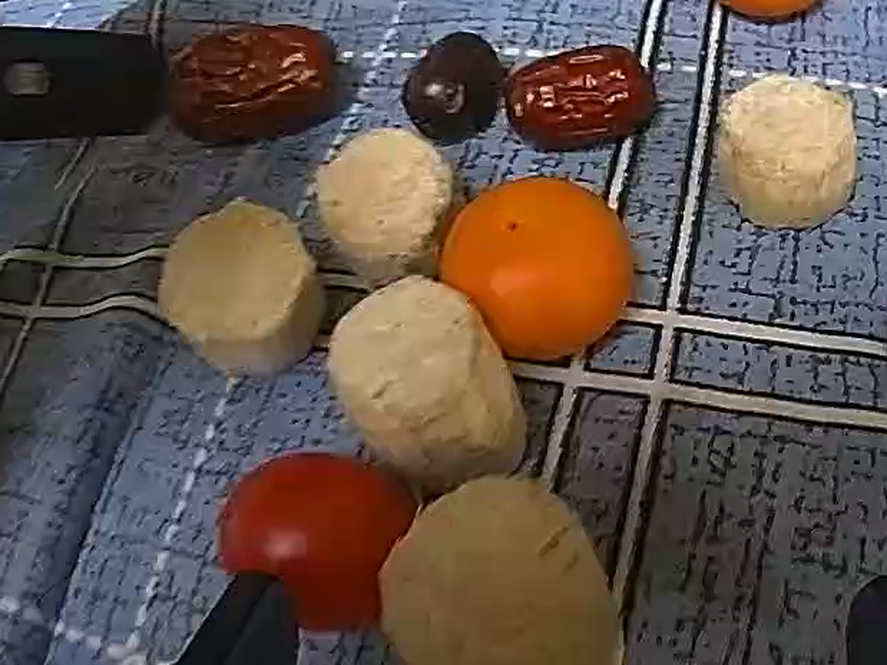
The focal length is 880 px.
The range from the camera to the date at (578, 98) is 17.8 centimeters.
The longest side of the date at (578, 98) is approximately 3.1 centimeters.
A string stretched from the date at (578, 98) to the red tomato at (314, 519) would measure 10.2 centimeters.
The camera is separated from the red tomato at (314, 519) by 12.4 centimeters.
